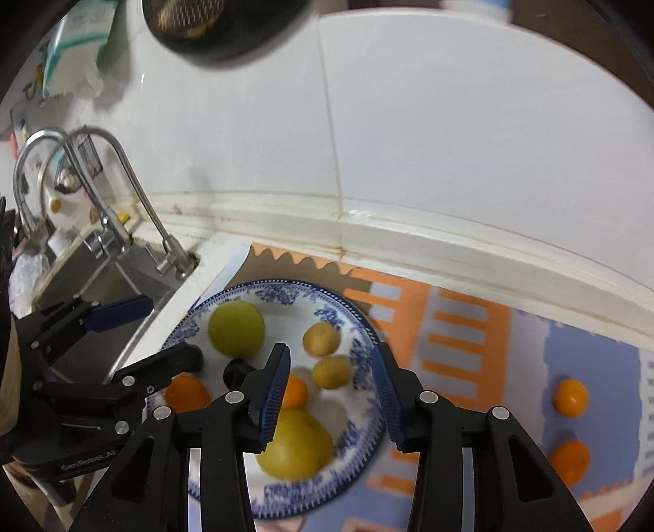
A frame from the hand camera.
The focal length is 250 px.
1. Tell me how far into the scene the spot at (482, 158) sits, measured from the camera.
15.9 centimeters
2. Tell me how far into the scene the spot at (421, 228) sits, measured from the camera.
23.1 centimeters
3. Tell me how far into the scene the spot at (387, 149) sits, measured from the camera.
19.1 centimeters
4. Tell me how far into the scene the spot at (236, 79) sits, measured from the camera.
17.8 centimeters
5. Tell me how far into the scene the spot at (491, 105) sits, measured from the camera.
12.2 centimeters
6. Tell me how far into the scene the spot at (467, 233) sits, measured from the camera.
21.4 centimeters
